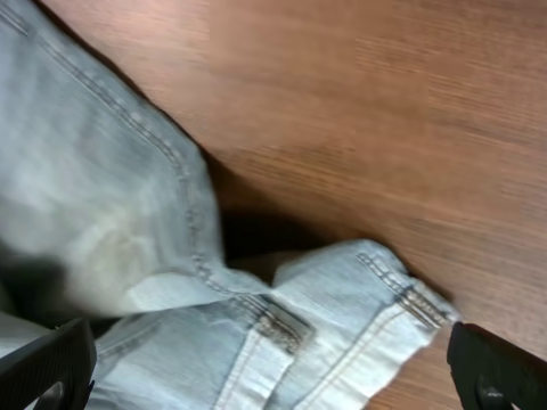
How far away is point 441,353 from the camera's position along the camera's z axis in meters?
0.24

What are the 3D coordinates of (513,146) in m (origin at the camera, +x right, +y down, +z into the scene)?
(0.119, -0.029, 0.180)

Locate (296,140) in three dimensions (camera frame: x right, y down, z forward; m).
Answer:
(0.013, -0.036, 0.206)

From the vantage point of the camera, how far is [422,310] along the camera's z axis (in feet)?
0.73

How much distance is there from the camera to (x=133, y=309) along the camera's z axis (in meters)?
0.26

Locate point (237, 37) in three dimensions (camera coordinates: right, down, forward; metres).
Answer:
(-0.019, -0.088, 0.193)

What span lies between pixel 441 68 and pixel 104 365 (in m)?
0.28

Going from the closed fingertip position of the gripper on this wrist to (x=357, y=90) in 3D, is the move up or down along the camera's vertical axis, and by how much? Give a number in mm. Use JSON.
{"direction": "up", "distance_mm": 93}

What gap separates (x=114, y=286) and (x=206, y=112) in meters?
0.14

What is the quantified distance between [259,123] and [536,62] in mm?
136

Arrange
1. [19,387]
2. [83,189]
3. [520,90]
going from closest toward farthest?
[19,387] < [520,90] < [83,189]

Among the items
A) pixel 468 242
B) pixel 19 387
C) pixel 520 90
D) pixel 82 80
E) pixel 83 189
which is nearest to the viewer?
pixel 19 387

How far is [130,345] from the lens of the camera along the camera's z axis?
10.15 inches

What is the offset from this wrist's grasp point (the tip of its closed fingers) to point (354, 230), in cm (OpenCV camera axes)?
(4.7, -1.9, 12.3)

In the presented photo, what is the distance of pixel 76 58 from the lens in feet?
0.72

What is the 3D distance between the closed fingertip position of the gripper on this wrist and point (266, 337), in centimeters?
15.9

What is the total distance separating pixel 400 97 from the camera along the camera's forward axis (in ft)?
0.61

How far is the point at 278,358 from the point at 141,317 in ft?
0.33

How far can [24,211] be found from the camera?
0.915 ft

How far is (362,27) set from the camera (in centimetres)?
17.7

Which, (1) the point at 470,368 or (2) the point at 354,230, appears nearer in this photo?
(1) the point at 470,368

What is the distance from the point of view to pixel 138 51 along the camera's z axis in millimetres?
210

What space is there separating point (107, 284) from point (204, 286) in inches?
3.22

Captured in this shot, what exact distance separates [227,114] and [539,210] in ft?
0.57

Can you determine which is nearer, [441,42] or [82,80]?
[441,42]

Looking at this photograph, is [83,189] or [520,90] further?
[83,189]

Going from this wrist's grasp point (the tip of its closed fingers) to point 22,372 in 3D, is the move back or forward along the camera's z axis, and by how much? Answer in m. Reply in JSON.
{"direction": "back", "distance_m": 0.026}
